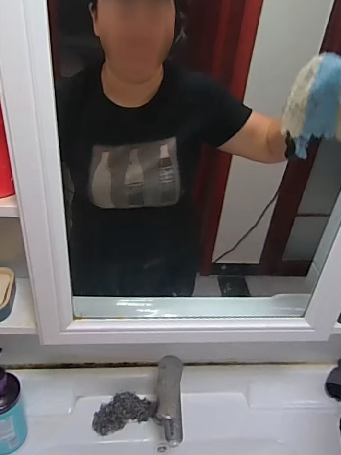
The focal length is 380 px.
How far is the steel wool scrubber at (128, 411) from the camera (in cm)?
73.9
